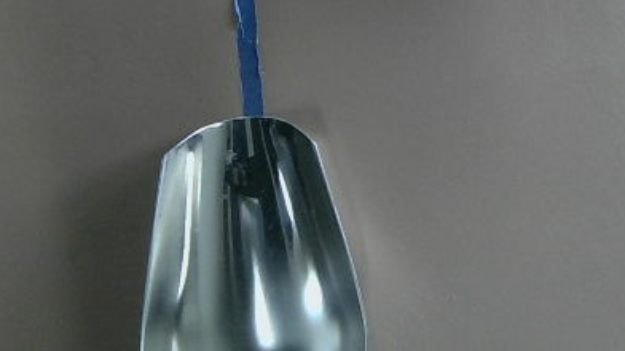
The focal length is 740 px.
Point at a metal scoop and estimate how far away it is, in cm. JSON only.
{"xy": [254, 321], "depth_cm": 33.2}
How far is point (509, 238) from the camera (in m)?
0.36
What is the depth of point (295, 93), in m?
0.36
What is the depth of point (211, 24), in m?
0.35
